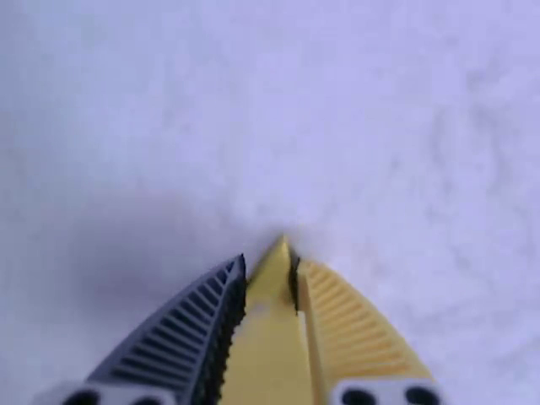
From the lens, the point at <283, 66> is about 3.9 in away.
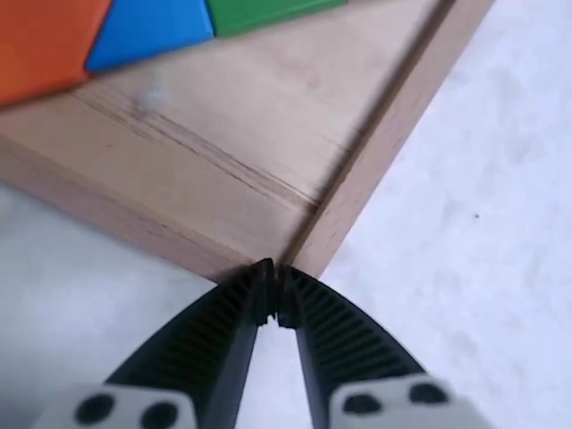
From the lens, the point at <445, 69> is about 5.1 in away.
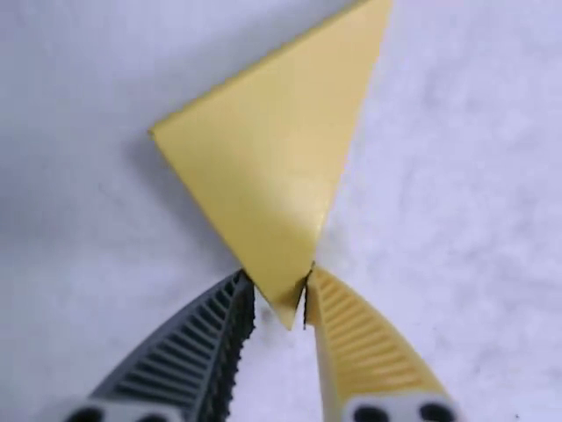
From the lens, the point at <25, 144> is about 4.5 in away.
